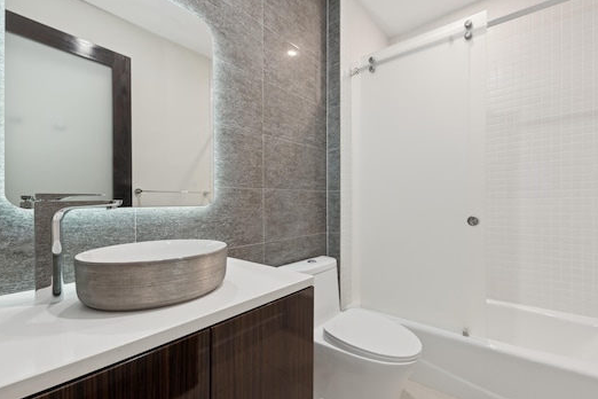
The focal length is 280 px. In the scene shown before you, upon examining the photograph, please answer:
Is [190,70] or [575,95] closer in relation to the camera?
[190,70]

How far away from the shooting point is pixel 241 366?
2.37 ft

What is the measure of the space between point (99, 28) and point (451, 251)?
1.86 m

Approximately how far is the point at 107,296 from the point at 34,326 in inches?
5.0

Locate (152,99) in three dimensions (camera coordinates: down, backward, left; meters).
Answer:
(-0.39, -1.13, 0.56)

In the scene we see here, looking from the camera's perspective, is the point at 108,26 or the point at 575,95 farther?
the point at 575,95

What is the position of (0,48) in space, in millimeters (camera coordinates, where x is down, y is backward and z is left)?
(-417, -835, 811)

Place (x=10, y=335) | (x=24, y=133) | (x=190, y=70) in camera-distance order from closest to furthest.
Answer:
1. (x=10, y=335)
2. (x=24, y=133)
3. (x=190, y=70)

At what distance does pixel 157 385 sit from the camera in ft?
1.93

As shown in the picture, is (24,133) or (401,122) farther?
(401,122)

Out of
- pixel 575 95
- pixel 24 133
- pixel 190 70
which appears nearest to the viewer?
pixel 24 133

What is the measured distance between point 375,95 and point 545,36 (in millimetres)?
1197

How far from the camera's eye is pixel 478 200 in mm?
1420

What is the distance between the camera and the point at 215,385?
2.21 feet

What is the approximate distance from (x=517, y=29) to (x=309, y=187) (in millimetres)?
1838

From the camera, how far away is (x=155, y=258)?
0.99 metres

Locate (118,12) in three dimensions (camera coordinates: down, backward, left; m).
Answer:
(-0.67, -1.04, 0.64)

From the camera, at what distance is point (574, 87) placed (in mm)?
1592

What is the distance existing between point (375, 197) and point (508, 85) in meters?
1.26

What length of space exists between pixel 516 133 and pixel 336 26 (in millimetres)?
1465

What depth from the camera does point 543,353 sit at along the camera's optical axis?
1.27 meters

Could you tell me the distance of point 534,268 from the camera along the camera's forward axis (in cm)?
177

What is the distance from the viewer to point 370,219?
75.2 inches
